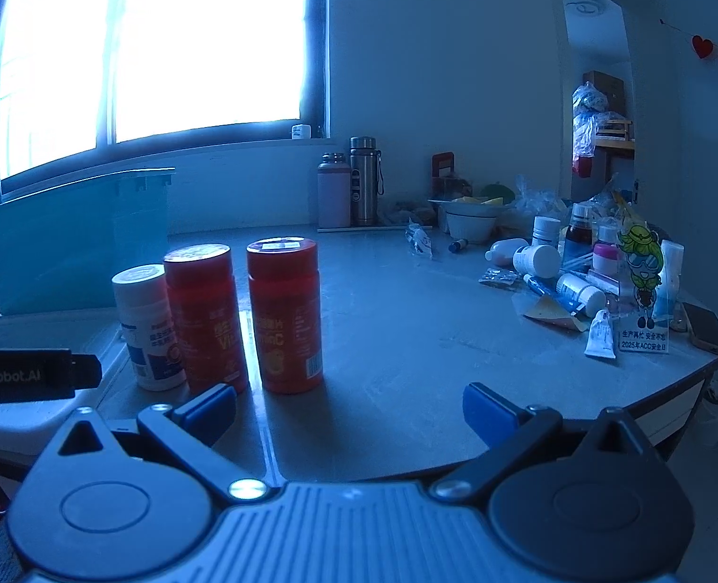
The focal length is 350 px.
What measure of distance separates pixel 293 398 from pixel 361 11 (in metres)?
1.04

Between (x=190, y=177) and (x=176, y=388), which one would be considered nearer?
(x=176, y=388)

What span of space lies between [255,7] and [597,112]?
147.54 inches

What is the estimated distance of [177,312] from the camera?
217 mm

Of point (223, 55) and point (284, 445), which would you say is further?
point (223, 55)

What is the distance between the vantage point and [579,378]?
0.26 m

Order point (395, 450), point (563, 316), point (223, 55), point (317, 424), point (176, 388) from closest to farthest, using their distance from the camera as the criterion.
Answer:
point (395, 450)
point (317, 424)
point (176, 388)
point (563, 316)
point (223, 55)

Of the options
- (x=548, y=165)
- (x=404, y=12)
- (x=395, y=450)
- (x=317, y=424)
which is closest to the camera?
(x=395, y=450)

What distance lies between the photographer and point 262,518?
0.150 ft

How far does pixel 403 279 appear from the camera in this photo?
512mm

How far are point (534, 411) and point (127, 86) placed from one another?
1.35 m

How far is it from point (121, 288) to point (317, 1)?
115.9 centimetres

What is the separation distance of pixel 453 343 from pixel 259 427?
0.20 metres

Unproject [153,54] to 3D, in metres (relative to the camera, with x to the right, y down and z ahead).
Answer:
(-0.690, -0.811, 0.833)

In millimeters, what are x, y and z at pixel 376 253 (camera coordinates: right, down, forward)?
(33, -70, 650)

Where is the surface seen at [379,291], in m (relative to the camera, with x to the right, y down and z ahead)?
(0.027, 0.000, 0.466)

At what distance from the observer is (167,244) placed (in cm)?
50.2

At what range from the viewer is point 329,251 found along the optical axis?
67.4 cm

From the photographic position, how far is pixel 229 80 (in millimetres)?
948

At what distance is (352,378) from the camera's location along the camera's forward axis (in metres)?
0.28

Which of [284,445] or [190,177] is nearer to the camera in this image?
[284,445]

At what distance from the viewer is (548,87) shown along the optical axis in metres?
0.95

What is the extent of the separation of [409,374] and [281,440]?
0.12 meters
